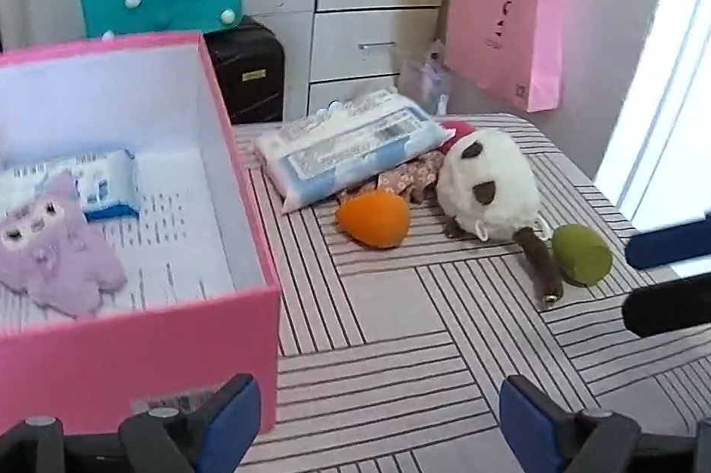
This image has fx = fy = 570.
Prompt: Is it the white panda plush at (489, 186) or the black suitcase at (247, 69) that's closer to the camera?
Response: the white panda plush

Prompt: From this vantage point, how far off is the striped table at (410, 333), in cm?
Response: 35.4 centimetres

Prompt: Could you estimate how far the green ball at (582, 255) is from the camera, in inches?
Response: 15.4 inches

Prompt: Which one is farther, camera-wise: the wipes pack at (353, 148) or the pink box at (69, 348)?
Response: the wipes pack

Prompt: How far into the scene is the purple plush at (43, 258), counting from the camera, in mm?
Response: 303 millimetres

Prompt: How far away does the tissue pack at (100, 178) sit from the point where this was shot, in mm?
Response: 395 millimetres

